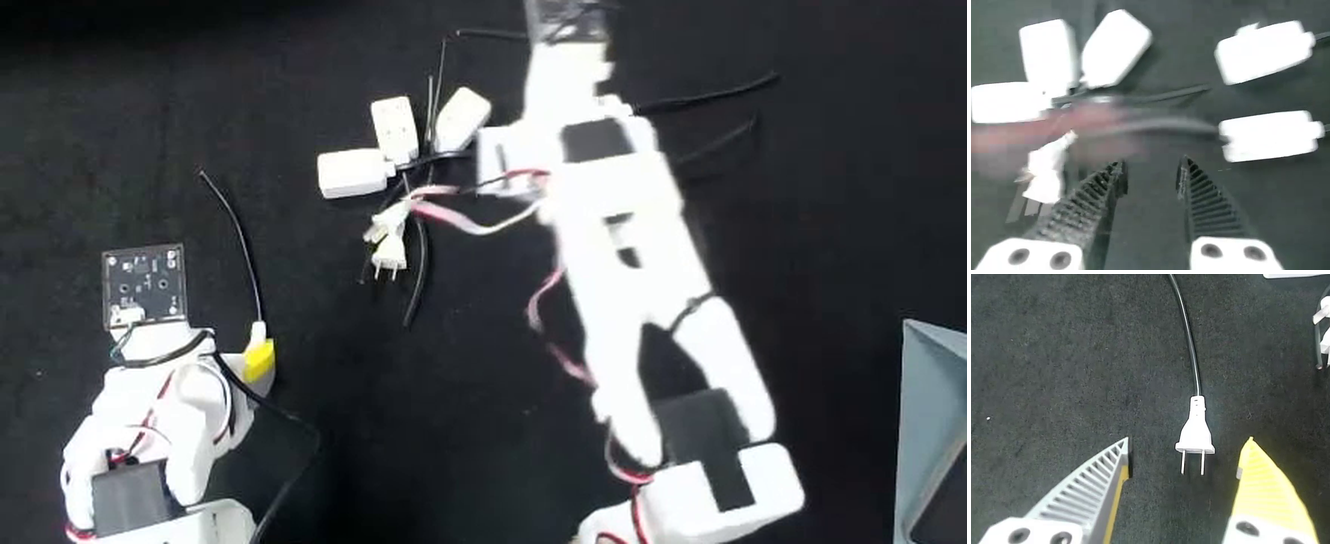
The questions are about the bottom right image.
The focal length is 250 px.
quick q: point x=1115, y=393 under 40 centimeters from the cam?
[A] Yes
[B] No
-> A
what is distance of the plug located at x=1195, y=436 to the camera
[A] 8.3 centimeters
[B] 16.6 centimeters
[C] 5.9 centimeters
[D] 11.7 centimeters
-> B
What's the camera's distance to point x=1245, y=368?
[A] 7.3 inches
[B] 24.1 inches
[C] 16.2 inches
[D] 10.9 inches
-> A
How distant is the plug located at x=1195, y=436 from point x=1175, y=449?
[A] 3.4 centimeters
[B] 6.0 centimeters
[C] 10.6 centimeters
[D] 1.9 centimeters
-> D
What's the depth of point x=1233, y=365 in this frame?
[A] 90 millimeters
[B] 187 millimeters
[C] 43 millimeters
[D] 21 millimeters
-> B
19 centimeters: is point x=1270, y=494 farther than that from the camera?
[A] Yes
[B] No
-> B
